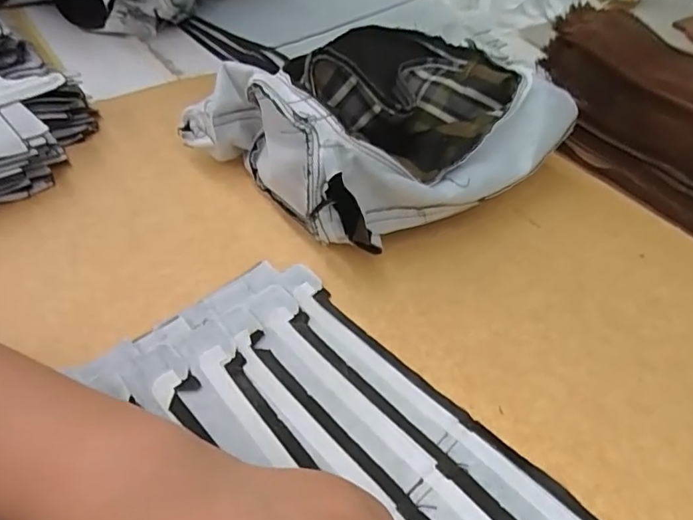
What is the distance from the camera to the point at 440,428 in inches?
11.39

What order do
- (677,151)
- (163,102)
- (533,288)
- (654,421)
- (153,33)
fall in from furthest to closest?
1. (153,33)
2. (163,102)
3. (677,151)
4. (533,288)
5. (654,421)

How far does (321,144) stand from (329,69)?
0.098 metres

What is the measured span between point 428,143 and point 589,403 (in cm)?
23.9

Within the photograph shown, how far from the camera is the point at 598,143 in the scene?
1.518ft

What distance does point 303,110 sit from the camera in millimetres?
342

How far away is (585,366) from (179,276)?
0.912 feet

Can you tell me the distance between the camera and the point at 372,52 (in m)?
0.492

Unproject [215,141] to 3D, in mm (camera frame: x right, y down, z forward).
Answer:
(-103, -93, 421)

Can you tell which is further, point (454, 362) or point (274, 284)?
point (274, 284)

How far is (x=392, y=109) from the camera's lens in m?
0.401

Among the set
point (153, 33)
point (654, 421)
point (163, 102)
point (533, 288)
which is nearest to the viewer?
point (654, 421)

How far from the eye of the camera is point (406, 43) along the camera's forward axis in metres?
0.494

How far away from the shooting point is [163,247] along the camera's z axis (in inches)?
15.21

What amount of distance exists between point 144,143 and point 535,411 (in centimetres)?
39.3

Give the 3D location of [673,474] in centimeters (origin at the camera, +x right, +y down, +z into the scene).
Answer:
(18.1, 11.8, 27.7)

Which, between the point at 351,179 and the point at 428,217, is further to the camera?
the point at 428,217

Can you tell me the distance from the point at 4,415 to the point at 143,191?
0.826 ft

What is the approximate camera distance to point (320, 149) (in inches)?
12.48

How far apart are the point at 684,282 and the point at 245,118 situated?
1.186 feet

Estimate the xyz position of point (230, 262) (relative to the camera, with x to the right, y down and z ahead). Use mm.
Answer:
(-83, 2, 378)

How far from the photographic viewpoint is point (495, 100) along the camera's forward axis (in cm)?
43.0

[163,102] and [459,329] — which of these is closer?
[459,329]
